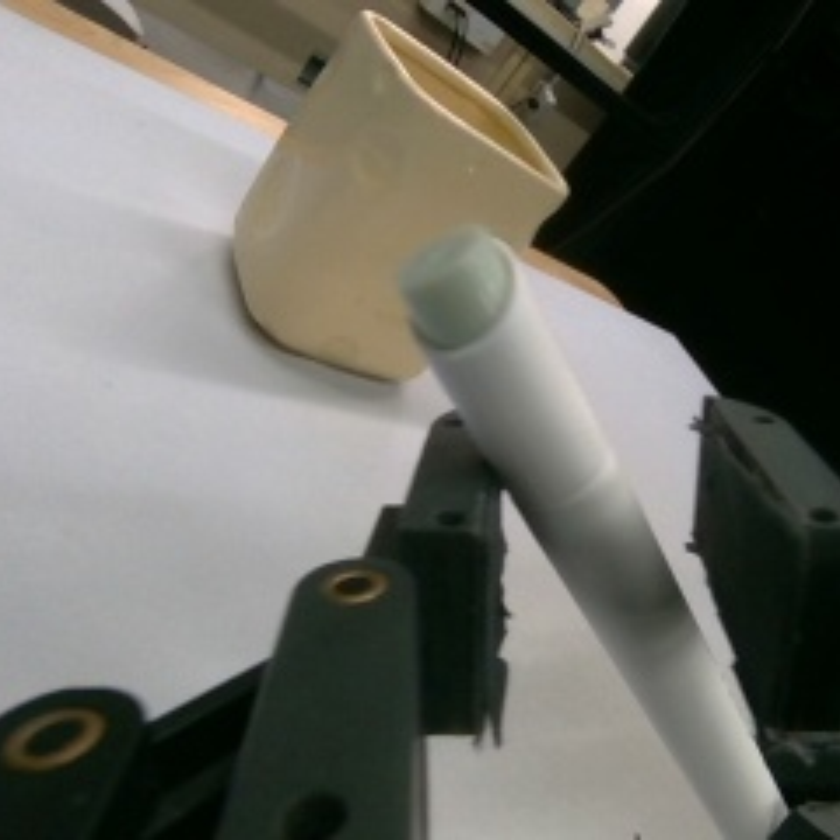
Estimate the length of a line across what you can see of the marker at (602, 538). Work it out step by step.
True size ≈ 1.2 cm
Edges: (555, 562), (642, 518)
Apparent size = √((642 − 555)² + (562 − 518)²) = 97 px
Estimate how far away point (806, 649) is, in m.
0.08
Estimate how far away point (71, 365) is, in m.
0.22
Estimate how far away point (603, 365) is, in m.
0.53
